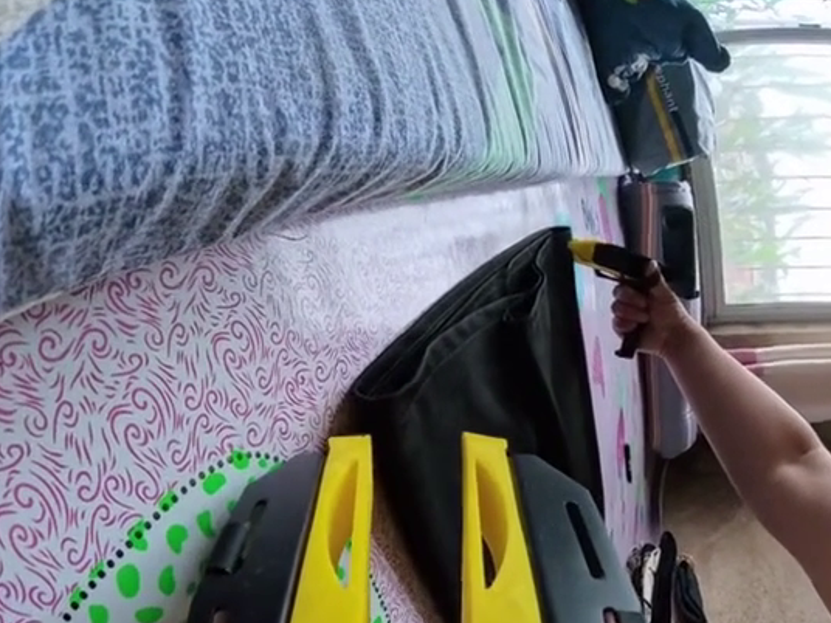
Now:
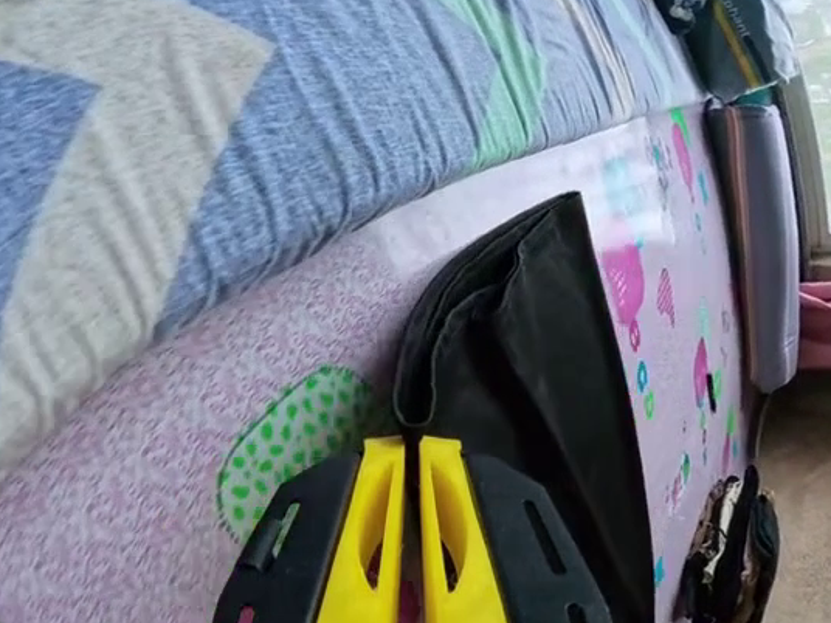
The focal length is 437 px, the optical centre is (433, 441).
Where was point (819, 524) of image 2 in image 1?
[730, 581]
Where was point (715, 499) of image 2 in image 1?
[634, 571]
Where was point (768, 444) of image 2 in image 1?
[669, 509]
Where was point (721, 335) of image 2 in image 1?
[632, 406]
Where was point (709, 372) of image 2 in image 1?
[626, 442]
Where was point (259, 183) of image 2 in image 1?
[174, 27]
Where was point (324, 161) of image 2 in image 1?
[304, 50]
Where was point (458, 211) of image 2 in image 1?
[428, 236]
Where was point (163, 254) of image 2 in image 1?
out of view
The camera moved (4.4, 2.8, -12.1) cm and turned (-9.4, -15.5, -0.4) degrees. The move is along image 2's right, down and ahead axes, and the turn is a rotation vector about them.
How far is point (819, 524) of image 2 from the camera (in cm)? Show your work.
Match in image 1: (730, 581)
Lens distortion: too large to triangulate
Depth ≈ 125.7 cm
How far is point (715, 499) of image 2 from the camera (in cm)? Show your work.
Match in image 1: (634, 571)
Lens distortion: too large to triangulate
Depth ≈ 112.0 cm
